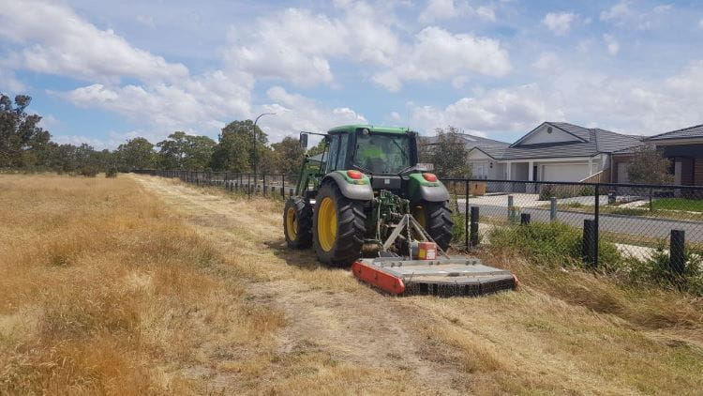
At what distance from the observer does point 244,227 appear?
44.9 feet

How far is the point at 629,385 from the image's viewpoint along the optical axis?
13.4 feet

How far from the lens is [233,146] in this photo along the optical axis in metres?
51.5

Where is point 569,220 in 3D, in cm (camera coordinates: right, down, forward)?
(438, 44, 1086)

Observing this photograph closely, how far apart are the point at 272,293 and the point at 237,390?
9.62ft

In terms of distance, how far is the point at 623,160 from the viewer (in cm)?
3241

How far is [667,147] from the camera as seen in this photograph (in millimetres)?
27969

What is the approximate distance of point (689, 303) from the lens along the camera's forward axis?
5.68 m

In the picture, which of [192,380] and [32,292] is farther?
[32,292]

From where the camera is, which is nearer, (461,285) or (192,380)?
(192,380)

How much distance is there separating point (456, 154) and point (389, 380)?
28.5 m

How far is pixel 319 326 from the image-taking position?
543cm

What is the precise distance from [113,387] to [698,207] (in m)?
9.68

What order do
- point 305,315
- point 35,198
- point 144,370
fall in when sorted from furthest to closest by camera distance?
point 35,198, point 305,315, point 144,370

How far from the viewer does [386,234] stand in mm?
8523

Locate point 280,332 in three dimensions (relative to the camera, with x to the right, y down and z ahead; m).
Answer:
(-0.68, 1.29, 5.18)

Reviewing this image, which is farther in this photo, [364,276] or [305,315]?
[364,276]

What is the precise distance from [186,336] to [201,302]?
0.96 meters

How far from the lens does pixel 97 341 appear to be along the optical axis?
434cm

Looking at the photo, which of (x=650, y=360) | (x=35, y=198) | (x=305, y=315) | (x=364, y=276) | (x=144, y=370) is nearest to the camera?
(x=144, y=370)

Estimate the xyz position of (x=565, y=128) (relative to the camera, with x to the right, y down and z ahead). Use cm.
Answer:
(1516, -494, 3825)

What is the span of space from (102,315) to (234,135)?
160 ft

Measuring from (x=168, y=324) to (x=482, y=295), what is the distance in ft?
11.9
